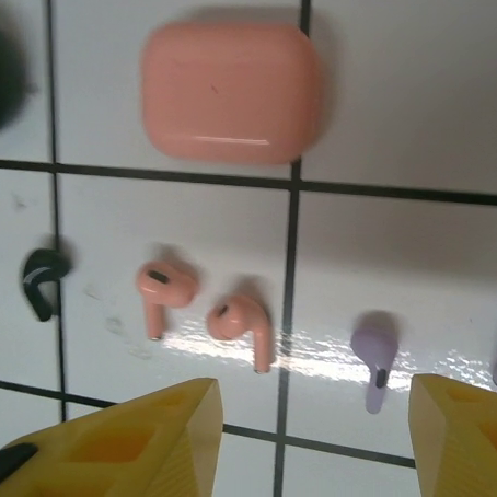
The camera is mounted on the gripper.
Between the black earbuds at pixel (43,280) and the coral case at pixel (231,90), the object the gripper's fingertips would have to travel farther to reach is the black earbuds.
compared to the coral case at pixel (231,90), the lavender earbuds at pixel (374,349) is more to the right in this shot.
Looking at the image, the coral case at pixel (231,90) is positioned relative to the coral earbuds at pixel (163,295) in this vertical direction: up.
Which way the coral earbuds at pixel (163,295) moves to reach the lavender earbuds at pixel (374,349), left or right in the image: right.
